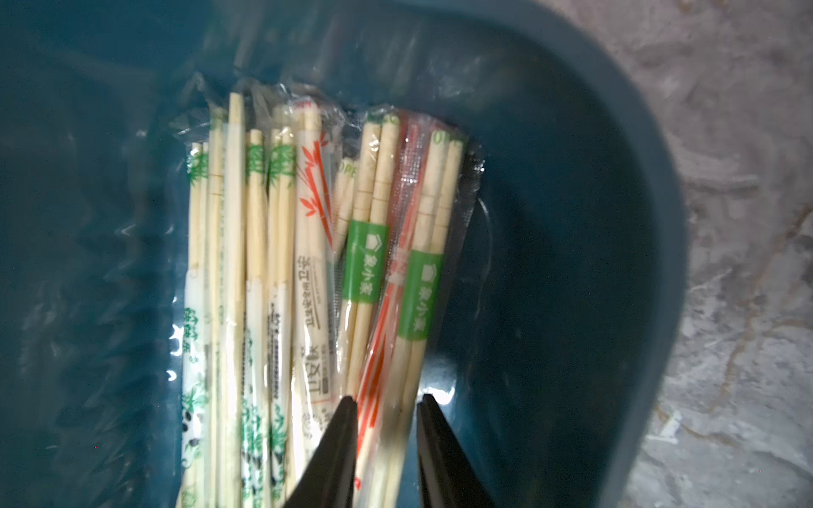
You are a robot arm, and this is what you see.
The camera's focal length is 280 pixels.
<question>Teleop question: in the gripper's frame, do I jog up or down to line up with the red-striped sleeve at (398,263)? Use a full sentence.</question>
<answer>For pointing at the red-striped sleeve at (398,263), the required vertical shift in the tool frame is up.</answer>
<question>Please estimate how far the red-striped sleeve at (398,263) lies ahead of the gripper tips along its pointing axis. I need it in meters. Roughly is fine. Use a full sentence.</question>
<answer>For the fingertips to be even with the red-striped sleeve at (398,263), the arm must advance 0.02 meters.</answer>
